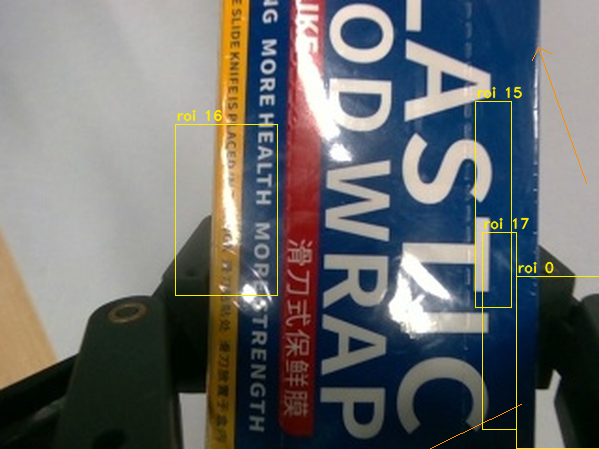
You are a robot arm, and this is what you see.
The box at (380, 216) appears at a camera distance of 2.8 inches.
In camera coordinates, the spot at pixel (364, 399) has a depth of 2.7 inches.
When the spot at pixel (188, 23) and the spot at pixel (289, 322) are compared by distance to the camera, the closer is the spot at pixel (289, 322).
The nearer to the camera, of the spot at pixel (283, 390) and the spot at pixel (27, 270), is the spot at pixel (283, 390).
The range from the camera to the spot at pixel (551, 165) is 6.3 inches.
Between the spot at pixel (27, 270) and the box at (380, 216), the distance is 7.1 inches.
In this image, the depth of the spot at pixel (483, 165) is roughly 2.7 inches.
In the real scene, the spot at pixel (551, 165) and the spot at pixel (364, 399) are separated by 5.5 inches, point to point.
